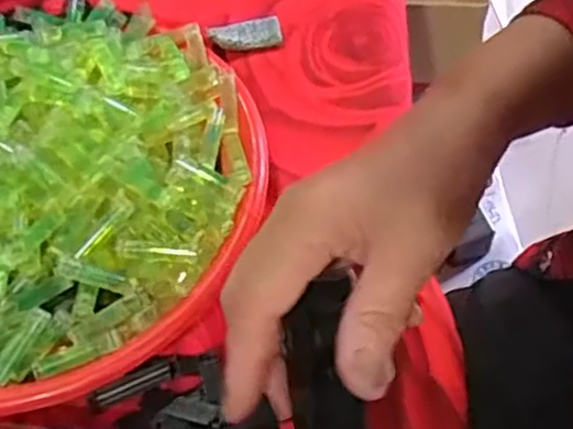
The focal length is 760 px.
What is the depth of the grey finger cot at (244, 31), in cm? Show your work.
Endpoints: (211, 42), (282, 29)
Actual size ≈ 4.9 cm
Apparent size = √((282 - 211)² + (42 - 29)²) = 72 px
Distance from the camera = focal length · actual size / apparent size = 760 · 4.9 / 72 = 51.7 cm
